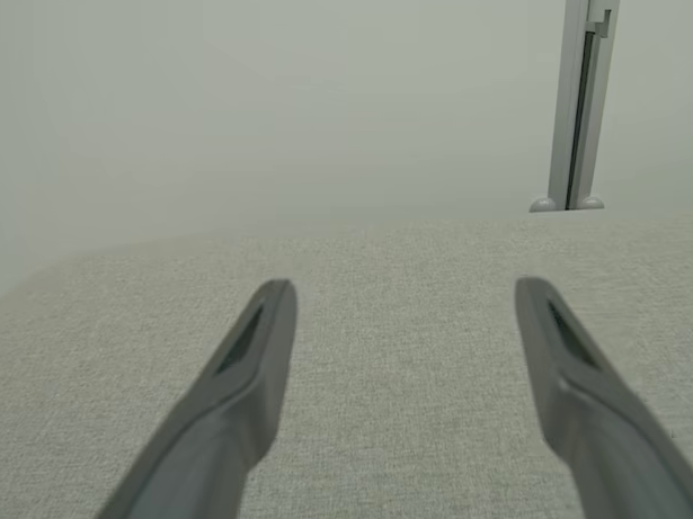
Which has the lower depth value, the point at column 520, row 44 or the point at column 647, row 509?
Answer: point at column 647, row 509
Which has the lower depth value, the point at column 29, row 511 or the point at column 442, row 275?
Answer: point at column 29, row 511
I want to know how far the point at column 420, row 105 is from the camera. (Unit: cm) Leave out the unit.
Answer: 76.9
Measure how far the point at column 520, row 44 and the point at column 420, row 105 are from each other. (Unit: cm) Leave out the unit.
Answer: 15.8
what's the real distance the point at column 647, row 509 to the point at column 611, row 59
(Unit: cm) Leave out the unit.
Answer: 79.5
